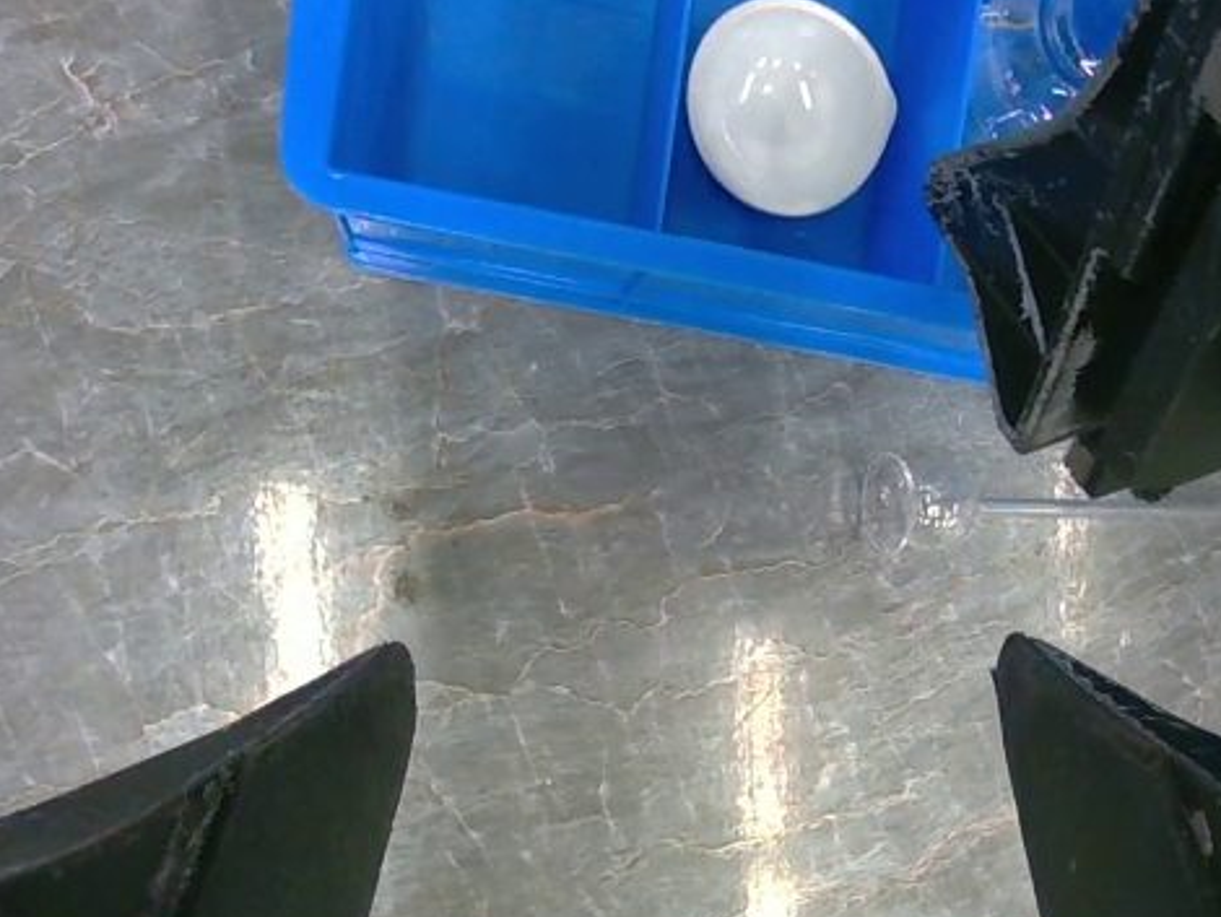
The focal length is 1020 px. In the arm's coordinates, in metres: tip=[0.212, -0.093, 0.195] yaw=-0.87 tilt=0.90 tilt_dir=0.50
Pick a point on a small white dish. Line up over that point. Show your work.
Small white dish: pixel (791, 100)
Going straight down, the gripper lands at: (567, 595)
Error right in the image ≈ 0.064 m
Error up in the image ≈ 0.153 m
Image right, in the arm's axes = (cos(yaw), sin(yaw)) = (cos(-0.87), sin(-0.87)) = (0.645, -0.764)
Image up, in the arm's axes = (-sin(yaw), cos(yaw)) = (0.764, 0.645)
Move = error right × image right + error up × image up = 0.064 × (0.645, -0.764) + 0.153 × (0.764, 0.645) = (0.158, 0.050) m
New position = tip + move = (0.212, -0.093) + (0.158, 0.050) = (0.370, -0.043) m
Length of the move = √(0.158² + 0.050²) = 0.166 m
Lined up already (within 0.02 m)? 0.166 ≥ 0.02, so no
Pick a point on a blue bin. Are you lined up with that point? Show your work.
Blue bin: pixel (489, 61)
Going straight down, the gripper lands at: (567, 595)
Error right in the image ≈ -0.026 m
Error up in the image ≈ 0.168 m
Image right, in the arm's axes = (cos(yaw), sin(yaw)) = (cos(-0.87), sin(-0.87)) = (0.645, -0.764)
Image up, in the arm's axes = (-sin(yaw), cos(yaw)) = (0.764, 0.645)
Move = error right × image right + error up × image up = -0.026 × (0.645, -0.764) + 0.168 × (0.764, 0.645) = (0.112, 0.128) m
New position = tip + move = (0.212, -0.093) + (0.112, 0.128) = (0.324, 0.035) m
Length of the move = √(0.112² + 0.128²) = 0.170 m
Lined up (within 0.02 m)? 0.170 ≥ 0.02, so no
